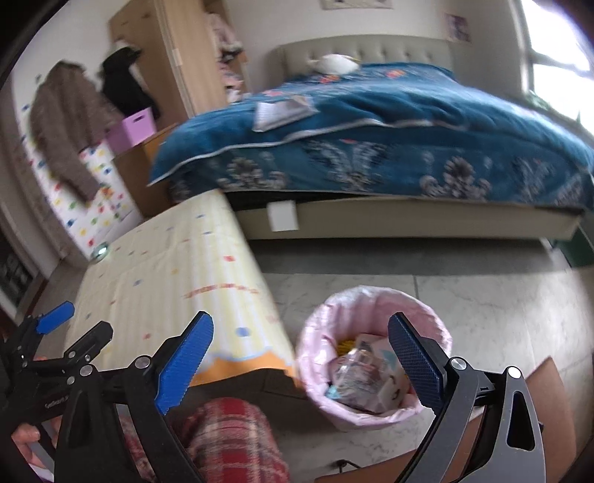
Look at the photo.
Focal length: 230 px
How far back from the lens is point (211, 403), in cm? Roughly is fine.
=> 26
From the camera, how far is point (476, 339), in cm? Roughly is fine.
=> 51
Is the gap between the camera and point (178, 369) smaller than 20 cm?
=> yes
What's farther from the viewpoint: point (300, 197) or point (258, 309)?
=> point (300, 197)
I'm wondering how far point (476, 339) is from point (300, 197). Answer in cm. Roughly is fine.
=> 71
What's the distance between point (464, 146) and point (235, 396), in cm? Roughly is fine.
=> 92
